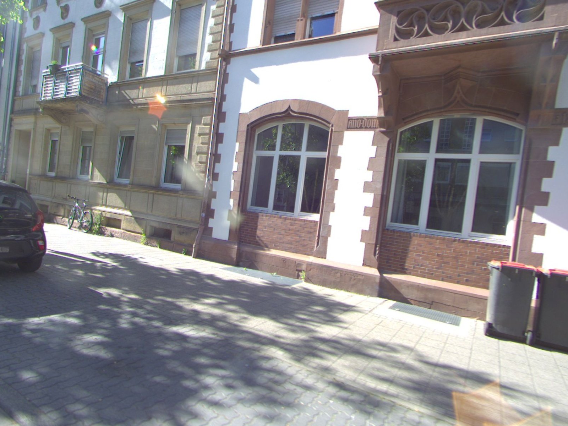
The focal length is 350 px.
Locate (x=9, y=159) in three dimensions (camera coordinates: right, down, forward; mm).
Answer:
(-12112, -2264, 15105)

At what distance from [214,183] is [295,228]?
263 cm

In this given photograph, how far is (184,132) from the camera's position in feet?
32.8

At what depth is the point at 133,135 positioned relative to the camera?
11115 mm

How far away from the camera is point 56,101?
1133 cm

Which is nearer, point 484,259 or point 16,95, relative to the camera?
point 484,259

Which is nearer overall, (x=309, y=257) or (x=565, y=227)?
(x=565, y=227)

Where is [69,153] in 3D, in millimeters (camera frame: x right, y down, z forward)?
(-7896, -2103, 12684)

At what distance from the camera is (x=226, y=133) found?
902 cm

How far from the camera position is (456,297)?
242 inches

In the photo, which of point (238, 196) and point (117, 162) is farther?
point (117, 162)

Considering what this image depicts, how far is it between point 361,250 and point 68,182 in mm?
10991

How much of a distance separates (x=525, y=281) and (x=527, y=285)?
0.19ft

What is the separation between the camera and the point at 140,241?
10.2m

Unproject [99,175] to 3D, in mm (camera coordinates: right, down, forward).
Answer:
(-6213, -1200, 11668)

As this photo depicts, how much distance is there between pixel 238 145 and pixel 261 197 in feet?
8.23

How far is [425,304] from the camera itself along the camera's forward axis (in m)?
6.38

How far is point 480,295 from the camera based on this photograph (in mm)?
5994

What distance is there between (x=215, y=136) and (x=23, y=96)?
1135 centimetres

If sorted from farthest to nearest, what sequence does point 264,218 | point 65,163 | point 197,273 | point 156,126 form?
point 65,163 → point 156,126 → point 264,218 → point 197,273

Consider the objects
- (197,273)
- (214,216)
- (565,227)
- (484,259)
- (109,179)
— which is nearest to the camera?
(565,227)

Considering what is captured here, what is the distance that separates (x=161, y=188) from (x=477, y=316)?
8.55 meters

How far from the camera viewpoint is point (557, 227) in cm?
556
